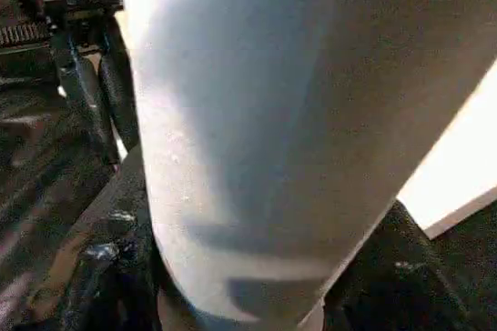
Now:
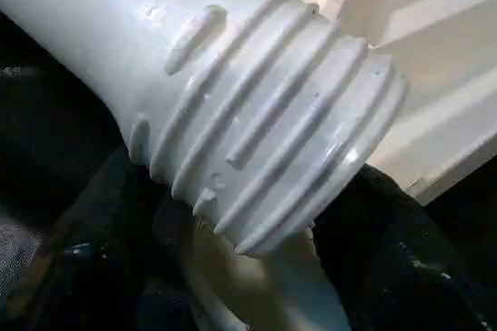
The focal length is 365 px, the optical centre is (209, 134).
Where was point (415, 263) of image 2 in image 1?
on the gripper
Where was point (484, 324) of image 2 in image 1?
on the gripper
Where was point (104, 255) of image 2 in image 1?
on the gripper
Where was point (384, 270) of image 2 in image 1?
on the gripper
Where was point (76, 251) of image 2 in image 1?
on the gripper
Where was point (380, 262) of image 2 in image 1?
on the gripper
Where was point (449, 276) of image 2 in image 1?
on the gripper
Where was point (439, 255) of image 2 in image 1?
on the gripper
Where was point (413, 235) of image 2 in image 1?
on the gripper
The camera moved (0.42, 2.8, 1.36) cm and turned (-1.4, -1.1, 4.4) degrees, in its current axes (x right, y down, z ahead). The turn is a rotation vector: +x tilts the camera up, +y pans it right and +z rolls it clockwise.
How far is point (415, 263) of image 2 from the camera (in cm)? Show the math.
Same point in image 1: it moves with the camera, so can't triangulate
Depth ≈ 6.3 cm
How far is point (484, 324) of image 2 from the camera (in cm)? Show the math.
Same point in image 1: it moves with the camera, so can't triangulate
Depth ≈ 5.5 cm
